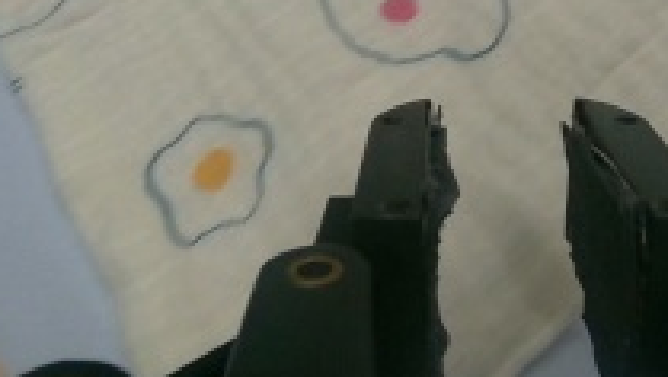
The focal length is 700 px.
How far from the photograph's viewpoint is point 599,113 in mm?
90

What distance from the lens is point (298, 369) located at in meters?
0.060

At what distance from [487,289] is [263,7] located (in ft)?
0.294

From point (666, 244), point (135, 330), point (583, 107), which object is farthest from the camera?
point (135, 330)

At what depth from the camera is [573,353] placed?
12.4cm

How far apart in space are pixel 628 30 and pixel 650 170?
0.273 feet

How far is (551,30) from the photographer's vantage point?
151 mm

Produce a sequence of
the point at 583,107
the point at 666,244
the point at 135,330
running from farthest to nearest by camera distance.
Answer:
1. the point at 135,330
2. the point at 583,107
3. the point at 666,244

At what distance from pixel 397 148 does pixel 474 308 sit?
0.176ft

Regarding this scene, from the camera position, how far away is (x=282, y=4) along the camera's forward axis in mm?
173

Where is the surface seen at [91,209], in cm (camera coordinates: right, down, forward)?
(-5.3, 0.4, 16.5)

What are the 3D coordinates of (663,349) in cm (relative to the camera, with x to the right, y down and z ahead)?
(3.6, 1.8, 7.3)

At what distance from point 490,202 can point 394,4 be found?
0.186 ft

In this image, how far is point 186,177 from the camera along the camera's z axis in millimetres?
161

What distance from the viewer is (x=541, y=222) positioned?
0.135 m

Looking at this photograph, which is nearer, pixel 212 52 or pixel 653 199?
pixel 653 199

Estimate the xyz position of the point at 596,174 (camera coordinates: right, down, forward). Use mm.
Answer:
(32, -2, 83)

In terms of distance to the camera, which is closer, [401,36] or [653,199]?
[653,199]

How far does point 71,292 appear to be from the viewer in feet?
0.520

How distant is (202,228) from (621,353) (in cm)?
9.9

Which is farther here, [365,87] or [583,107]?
[365,87]

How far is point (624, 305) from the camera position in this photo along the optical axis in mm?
75

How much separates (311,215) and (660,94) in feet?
0.256
